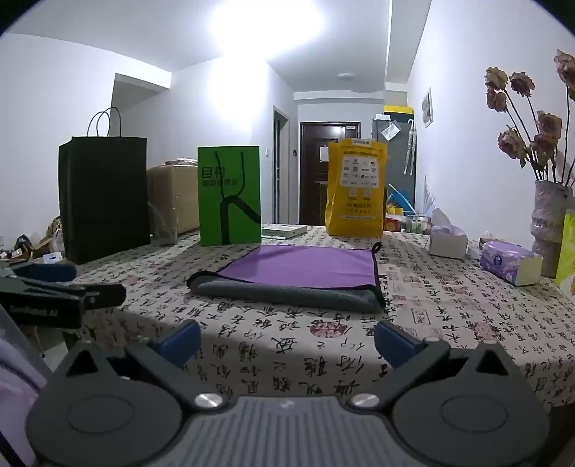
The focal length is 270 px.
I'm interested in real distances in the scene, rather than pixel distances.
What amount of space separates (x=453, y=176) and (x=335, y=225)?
131.2 centimetres

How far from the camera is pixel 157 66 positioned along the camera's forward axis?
270.6cm

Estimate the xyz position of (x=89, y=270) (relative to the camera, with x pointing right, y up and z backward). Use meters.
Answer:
(-0.455, -0.027, -0.484)

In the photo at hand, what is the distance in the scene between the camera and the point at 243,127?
9.785 feet

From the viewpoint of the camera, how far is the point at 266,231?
0.824 m

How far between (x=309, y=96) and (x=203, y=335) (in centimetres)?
523.7

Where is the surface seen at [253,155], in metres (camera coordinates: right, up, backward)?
(-0.098, 0.281, -0.684)

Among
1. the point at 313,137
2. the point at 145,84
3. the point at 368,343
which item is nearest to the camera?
the point at 368,343

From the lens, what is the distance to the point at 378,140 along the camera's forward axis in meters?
3.042

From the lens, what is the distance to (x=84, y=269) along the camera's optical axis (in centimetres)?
48.9

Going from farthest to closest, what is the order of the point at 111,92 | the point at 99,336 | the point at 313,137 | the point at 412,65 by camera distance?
the point at 313,137
the point at 412,65
the point at 111,92
the point at 99,336

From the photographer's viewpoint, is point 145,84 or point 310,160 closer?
point 145,84

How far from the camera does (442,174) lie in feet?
5.968

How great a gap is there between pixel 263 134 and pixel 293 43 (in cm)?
137.1

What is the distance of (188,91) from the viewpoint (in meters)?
3.014

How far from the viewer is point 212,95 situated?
2955 millimetres

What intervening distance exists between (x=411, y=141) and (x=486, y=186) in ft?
7.329

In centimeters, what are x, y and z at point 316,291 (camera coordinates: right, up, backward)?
(3.7, -4.5, -36.7)

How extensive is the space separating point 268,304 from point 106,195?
0.547m

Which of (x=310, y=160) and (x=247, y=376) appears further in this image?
(x=310, y=160)

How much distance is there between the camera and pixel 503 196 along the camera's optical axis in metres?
0.859

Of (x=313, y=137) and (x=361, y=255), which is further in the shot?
(x=313, y=137)

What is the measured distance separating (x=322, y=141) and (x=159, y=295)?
16.695 feet
